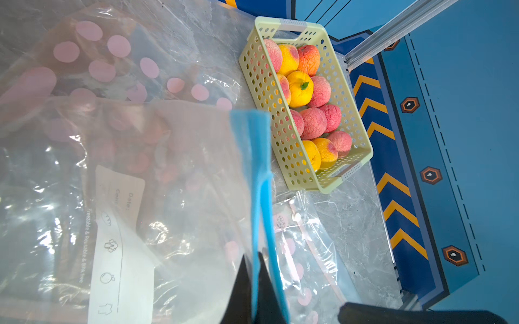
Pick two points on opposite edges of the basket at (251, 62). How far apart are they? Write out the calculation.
Physical size ≈ 29.7 cm
Opposite edges: (272, 18), (337, 186)
Size in pixels = √((337 − 272)² + (186 − 18)²) = 180 px
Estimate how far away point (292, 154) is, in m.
0.326
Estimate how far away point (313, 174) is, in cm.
29.6
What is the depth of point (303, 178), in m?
0.322
